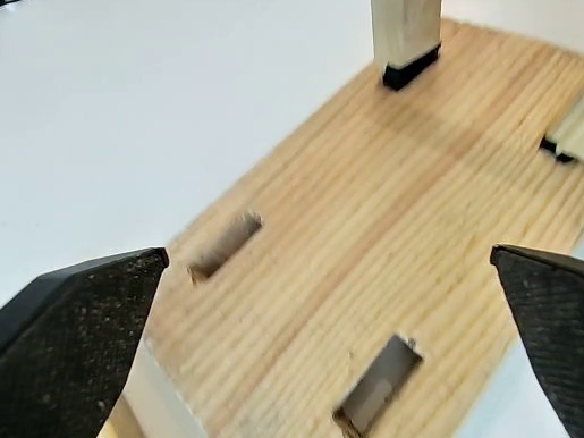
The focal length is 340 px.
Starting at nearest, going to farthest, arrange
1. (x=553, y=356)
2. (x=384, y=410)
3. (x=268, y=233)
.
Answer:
(x=553, y=356) < (x=384, y=410) < (x=268, y=233)

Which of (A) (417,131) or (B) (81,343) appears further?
(A) (417,131)

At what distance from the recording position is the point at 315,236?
161mm

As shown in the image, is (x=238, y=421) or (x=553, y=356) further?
(x=238, y=421)

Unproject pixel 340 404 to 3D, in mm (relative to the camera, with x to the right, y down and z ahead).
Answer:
(17, 66, 119)

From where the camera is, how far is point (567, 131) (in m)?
0.15

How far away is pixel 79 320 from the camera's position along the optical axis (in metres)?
0.07

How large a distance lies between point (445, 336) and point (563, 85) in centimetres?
15.4

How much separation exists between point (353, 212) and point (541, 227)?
0.08m

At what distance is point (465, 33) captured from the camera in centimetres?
21.8

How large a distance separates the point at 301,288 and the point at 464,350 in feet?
0.22

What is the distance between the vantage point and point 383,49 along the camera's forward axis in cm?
19.9

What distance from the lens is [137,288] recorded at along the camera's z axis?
0.286 ft

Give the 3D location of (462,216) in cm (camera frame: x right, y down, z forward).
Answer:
(7.6, -0.1, 14.8)

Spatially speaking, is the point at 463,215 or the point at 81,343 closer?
the point at 81,343

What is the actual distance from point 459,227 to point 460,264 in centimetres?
1.8

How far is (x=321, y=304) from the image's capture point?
0.464 ft

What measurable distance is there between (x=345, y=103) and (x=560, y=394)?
0.586 ft

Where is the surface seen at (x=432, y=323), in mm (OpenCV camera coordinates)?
(54, 40, 127)

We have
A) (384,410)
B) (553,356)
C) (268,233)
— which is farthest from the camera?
(268,233)

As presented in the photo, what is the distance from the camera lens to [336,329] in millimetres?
134

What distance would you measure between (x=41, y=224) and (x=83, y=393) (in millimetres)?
213

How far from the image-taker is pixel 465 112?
182 millimetres
